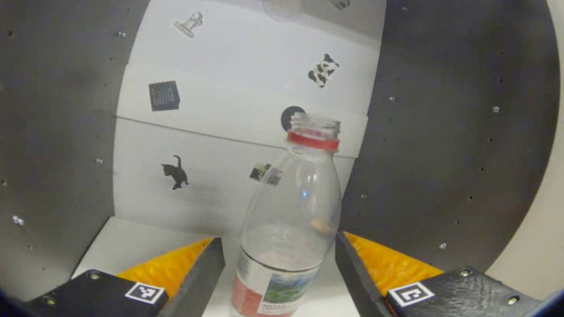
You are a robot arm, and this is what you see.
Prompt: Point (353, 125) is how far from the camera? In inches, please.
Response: 14.4in

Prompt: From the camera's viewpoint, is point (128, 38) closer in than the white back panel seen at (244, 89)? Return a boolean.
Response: True

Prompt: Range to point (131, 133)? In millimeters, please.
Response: 279mm

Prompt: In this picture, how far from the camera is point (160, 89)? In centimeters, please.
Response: 27.4cm

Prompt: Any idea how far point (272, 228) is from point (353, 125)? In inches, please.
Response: 10.9in

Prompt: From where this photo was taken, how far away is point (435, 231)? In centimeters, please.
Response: 21.3cm

